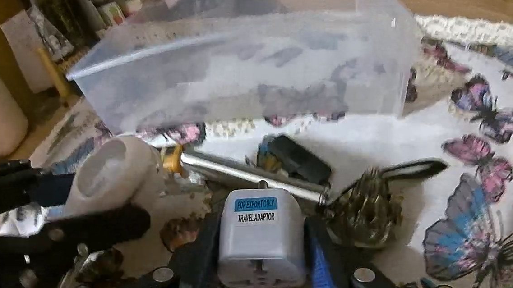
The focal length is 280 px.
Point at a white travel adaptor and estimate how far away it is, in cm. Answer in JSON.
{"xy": [261, 223], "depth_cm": 9.4}
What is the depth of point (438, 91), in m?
0.191
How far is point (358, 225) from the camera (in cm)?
11.4
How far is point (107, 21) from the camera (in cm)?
31.4
